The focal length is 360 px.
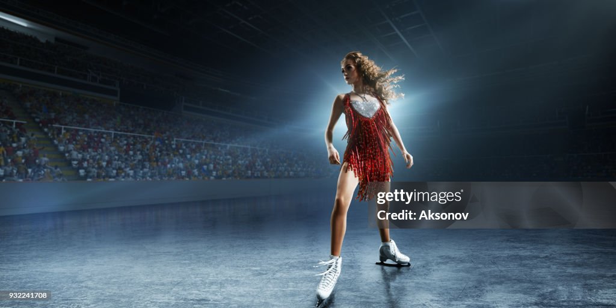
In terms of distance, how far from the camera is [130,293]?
2.29 metres

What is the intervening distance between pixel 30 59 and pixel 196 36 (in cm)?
600

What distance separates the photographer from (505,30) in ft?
45.3

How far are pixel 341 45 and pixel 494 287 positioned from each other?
1425 cm

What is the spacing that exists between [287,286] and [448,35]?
14.3 meters

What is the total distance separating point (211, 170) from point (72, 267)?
11359mm

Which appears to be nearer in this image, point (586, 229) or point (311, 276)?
point (311, 276)

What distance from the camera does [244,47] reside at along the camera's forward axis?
15.3 m

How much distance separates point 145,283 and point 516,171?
23.3 meters

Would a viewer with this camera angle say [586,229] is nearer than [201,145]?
Yes

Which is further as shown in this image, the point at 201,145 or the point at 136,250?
the point at 201,145

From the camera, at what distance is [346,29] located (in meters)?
14.0

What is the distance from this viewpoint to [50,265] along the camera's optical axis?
313 cm

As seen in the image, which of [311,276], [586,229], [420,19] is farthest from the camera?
[420,19]

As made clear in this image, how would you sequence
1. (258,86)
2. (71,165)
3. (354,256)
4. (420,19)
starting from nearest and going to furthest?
(354,256)
(71,165)
(420,19)
(258,86)

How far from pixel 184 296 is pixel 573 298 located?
90.2 inches

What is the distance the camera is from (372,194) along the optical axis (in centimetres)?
274

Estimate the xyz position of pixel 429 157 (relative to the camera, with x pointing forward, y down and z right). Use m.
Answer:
(24.52, 0.23, 8.25)

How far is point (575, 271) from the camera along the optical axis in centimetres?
268

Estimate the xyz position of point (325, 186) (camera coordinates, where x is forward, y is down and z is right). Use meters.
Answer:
(19.88, 1.78, 0.95)

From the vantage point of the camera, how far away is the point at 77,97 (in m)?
13.9

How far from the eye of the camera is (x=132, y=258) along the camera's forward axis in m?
3.42

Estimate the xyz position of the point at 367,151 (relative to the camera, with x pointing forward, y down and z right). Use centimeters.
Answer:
(270, -2, 44)
